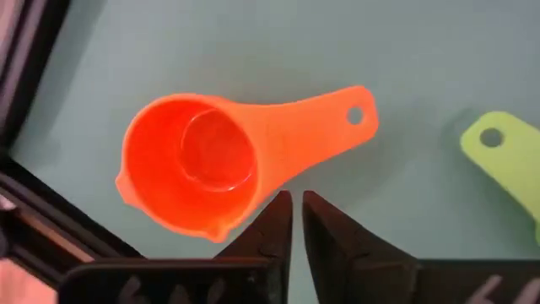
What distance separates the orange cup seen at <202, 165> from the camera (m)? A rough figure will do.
0.18 m
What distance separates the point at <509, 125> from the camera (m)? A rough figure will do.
0.15 m
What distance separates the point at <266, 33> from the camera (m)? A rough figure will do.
0.16 m
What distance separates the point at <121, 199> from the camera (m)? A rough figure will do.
0.21 m
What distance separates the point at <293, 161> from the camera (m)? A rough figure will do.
0.13 m
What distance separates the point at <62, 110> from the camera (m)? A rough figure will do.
0.19 m
